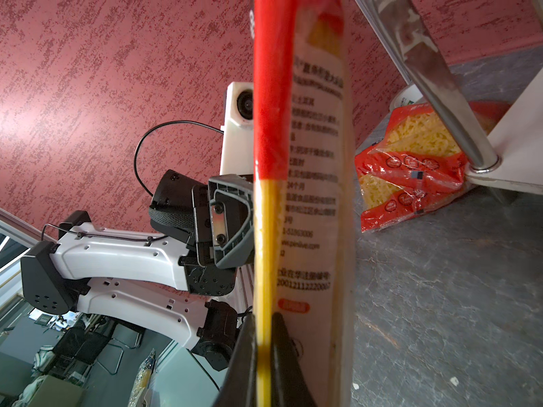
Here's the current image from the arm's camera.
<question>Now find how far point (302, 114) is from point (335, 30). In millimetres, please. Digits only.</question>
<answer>27</answer>
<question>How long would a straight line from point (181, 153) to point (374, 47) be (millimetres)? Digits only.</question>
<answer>611</answer>
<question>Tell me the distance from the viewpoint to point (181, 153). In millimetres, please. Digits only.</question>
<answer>613</answer>
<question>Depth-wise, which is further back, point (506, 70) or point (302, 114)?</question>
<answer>point (506, 70)</answer>
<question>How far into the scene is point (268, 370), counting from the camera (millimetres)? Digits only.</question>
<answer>68</answer>
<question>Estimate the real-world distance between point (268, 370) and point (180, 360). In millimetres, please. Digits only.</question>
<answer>799</answer>
